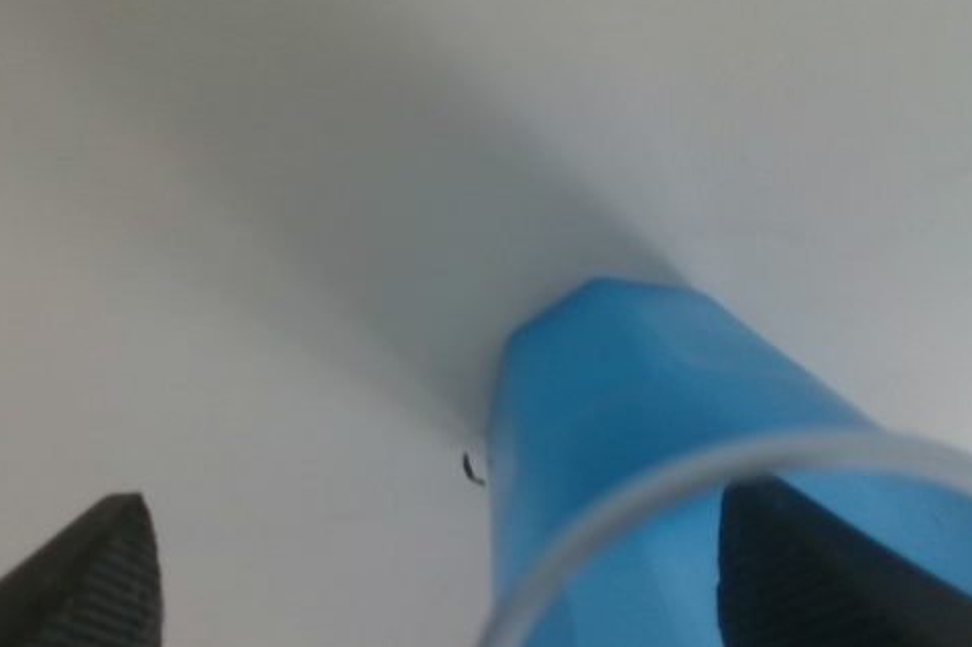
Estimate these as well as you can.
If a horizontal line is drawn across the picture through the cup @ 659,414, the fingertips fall below it.
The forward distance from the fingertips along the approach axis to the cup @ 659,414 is 1.7 inches.
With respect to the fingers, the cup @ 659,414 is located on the right.
